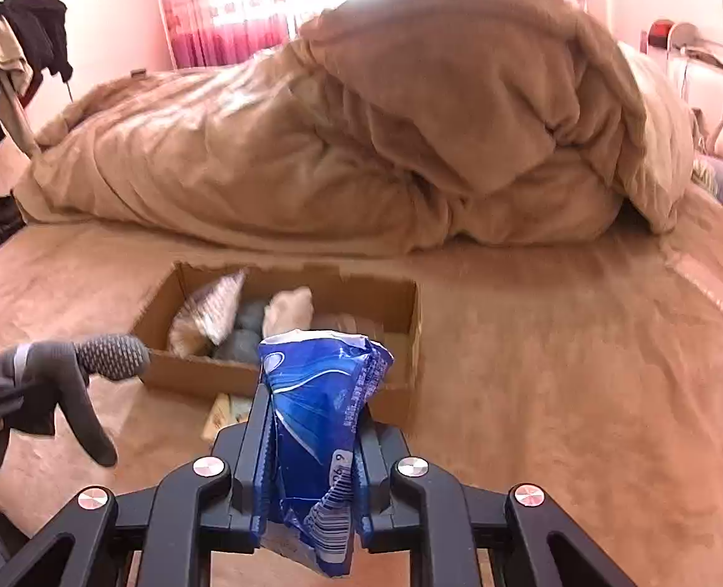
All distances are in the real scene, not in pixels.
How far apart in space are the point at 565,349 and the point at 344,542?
0.348m

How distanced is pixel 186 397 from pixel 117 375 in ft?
0.591

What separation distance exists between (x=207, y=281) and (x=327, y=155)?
0.218 meters

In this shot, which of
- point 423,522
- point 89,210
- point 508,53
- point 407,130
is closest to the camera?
point 423,522

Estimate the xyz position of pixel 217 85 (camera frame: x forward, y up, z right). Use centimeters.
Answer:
(66.5, 42.9, -28.0)

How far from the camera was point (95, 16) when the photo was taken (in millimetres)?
1545

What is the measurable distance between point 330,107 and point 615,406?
0.476 meters

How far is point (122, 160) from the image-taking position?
0.529 metres

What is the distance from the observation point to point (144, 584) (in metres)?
0.041

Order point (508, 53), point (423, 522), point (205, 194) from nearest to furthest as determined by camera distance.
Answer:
point (423, 522), point (508, 53), point (205, 194)

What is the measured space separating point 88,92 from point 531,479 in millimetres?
1070

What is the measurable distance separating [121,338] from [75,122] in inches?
32.80

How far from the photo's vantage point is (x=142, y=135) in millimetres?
533

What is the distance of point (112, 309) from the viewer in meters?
0.421

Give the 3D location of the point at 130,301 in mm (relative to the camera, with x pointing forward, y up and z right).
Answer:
(432, -11, -295)

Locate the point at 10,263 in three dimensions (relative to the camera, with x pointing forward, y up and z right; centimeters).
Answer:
(52.3, 6.2, -68.4)

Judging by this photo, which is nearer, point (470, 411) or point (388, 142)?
point (470, 411)

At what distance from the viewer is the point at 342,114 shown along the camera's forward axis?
45.9cm

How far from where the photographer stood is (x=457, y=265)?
47.5 centimetres

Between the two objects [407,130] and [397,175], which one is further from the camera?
[397,175]

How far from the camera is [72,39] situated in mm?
1438

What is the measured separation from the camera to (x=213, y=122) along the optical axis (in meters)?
0.481
